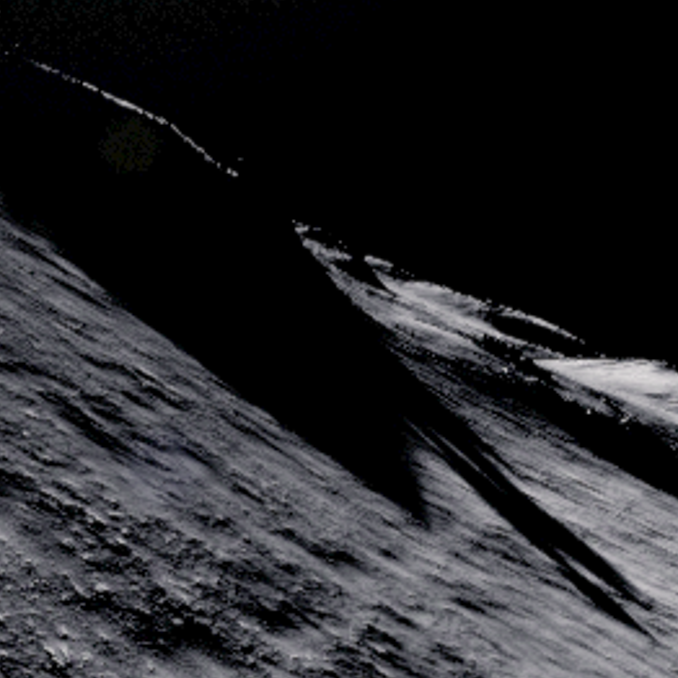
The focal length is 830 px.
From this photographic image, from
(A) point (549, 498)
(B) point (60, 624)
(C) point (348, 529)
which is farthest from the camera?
(A) point (549, 498)

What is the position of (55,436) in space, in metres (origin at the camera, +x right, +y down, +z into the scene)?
(-2.99, 1.04, 8.37)

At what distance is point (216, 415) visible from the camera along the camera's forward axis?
42.1ft

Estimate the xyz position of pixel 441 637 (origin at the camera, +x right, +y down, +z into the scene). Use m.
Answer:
(1.02, 3.35, 10.12)

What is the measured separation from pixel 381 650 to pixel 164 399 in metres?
4.78

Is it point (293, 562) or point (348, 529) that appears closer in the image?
point (293, 562)

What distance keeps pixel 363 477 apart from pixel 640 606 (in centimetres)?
653

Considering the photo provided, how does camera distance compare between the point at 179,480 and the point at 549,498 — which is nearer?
the point at 179,480

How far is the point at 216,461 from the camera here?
10.9 metres

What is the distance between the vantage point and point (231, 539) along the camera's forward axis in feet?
29.3

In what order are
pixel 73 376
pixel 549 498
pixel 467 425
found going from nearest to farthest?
pixel 73 376, pixel 549 498, pixel 467 425

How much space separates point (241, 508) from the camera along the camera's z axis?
9951 millimetres

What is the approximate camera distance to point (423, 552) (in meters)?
13.0

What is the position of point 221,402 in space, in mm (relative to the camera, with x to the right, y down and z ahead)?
(-2005, 1044, 13689)

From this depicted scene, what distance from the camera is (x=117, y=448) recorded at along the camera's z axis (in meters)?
9.14

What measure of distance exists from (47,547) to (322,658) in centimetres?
280

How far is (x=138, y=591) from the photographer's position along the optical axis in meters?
6.76

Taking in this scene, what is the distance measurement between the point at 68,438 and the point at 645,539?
22452 millimetres

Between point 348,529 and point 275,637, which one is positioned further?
point 348,529

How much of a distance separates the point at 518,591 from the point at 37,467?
348 inches

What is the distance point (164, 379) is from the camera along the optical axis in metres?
12.8

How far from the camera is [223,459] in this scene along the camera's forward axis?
36.6 ft

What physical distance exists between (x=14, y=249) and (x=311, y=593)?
8.73m
